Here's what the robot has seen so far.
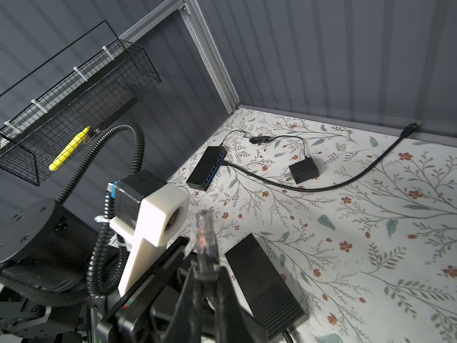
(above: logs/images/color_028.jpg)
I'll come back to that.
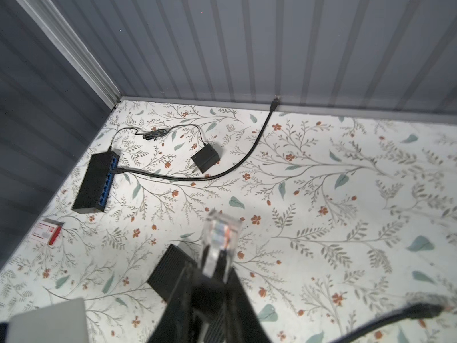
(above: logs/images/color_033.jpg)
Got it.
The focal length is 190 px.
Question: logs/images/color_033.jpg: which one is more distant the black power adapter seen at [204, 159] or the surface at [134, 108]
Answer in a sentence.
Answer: Comparing how far the black power adapter seen at [204, 159] and the surface at [134, 108] are from the camera, the farther is the surface at [134, 108].

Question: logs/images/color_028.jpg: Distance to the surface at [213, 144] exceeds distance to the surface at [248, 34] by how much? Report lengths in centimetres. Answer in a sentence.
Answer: The depth of the surface at [213, 144] exceeds that of the surface at [248, 34] by 14.4 centimetres.

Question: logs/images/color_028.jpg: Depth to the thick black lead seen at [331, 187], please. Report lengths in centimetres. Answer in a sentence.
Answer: The distance between the camera and the thick black lead seen at [331, 187] comes out to 39.3 centimetres.

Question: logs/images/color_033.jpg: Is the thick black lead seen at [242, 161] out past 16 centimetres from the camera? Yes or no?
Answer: Yes

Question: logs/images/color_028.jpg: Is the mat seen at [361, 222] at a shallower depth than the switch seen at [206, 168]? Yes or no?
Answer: Yes

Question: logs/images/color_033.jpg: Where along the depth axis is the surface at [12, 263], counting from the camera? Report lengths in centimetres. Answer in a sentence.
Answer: Measured from the camera, the surface at [12, 263] is 38.9 centimetres away.

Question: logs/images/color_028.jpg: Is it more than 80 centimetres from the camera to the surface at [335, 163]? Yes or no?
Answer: No

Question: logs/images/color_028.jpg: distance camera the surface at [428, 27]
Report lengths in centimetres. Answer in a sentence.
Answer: The surface at [428, 27] lies at roughly 30.7 centimetres from the camera.

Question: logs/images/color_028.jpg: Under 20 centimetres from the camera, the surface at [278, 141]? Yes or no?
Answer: No

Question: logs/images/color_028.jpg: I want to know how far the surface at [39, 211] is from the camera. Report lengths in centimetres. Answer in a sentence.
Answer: In camera coordinates, the surface at [39, 211] has a depth of 15.3 centimetres.

